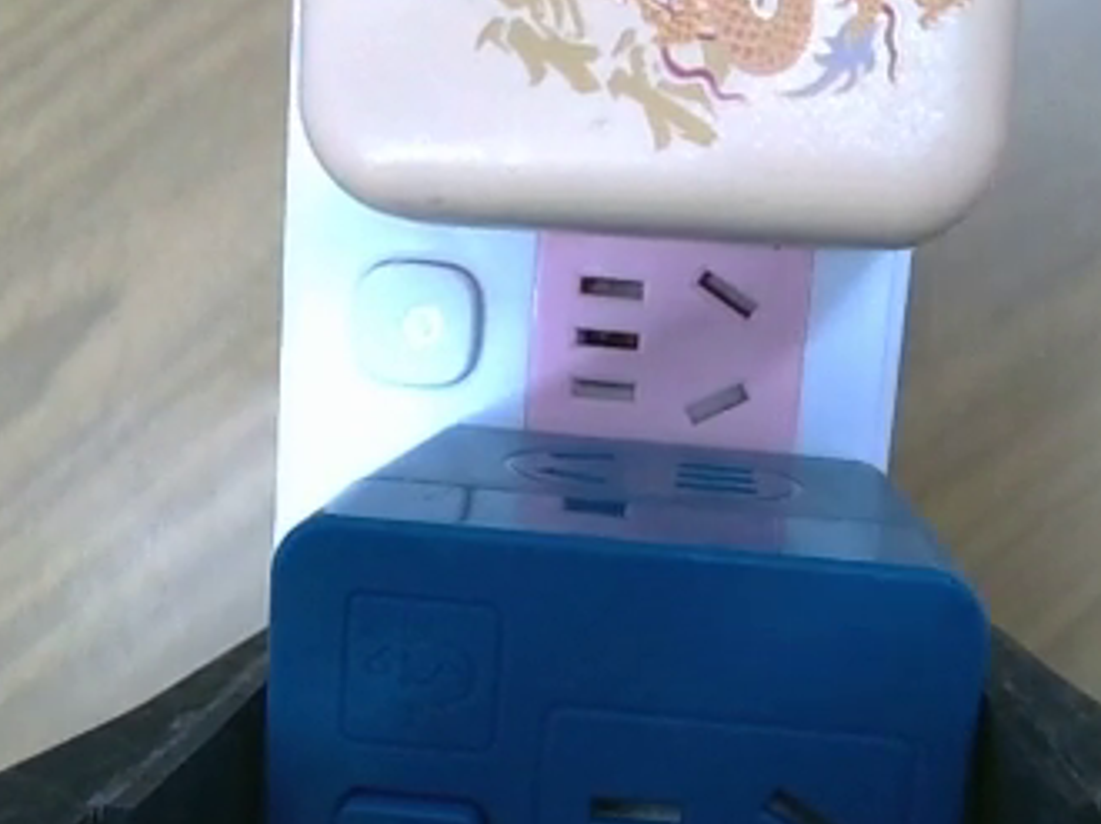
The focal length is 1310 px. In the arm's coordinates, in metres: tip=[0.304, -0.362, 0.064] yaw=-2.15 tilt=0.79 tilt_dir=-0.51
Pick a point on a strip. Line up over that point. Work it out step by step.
Strip: pixel (645, 331)
Where the gripper would land: (628, 624)
Gap right in the image ≈ 0.001 m
Gap up in the image ≈ 0.033 m
Image right, in the arm's axes = (cos(yaw), sin(yaw)) = (cos(-2.15), sin(-2.15)) = (-0.547, -0.837)
Image up, in the arm's axes = (-sin(yaw), cos(yaw)) = (0.837, -0.547)
Move = gap right × image right + gap up × image up = 0.001 × (-0.547, -0.837) + 0.033 × (0.837, -0.547) = (0.027, -0.019) m
Target = tip + move = (0.304, -0.362) + (0.027, -0.019) = (0.331, -0.381) m
Distance to move = √(0.027² + (-0.019)²) = 0.033 m
Lined up before moving (within 0.02 m)? 0.033 ≥ 0.02, so no
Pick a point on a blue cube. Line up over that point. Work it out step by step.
Blue cube: pixel (605, 798)
Where the gripper would land: (628, 624)
Gap right in the image ≈ 0.002 m
Gap up in the image ≈ -0.006 m
Image right, in the arm's axes = (cos(yaw), sin(yaw)) = (cos(-2.15), sin(-2.15)) = (-0.547, -0.837)
Image up, in the arm's axes = (-sin(yaw), cos(yaw)) = (0.837, -0.547)
Move = gap right × image right + gap up × image up = 0.002 × (-0.547, -0.837) + (-0.006) × (0.837, -0.547) = (-0.006, 0.002) m
Target = tip + move = (0.304, -0.362) + (-0.006, 0.002) = (0.298, -0.360) m
Distance to move = √((-0.006)² + 0.002²) = 0.006 m
Lined up before moving (within 0.02 m)? 0.006 < 0.02, so yes
